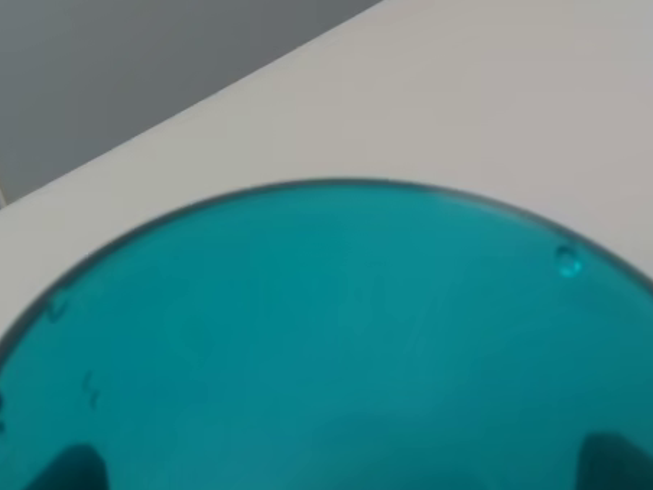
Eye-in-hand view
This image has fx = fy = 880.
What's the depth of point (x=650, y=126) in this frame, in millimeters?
Estimated at 257mm.
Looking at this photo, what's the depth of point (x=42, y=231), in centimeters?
I'd say 23.5cm.
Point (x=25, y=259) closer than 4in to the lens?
No
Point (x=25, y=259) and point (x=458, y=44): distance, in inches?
That's roughly 6.4in.
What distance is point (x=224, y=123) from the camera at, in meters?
It's 0.272m away.
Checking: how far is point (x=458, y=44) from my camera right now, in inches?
The camera is 11.9in from point (x=458, y=44).
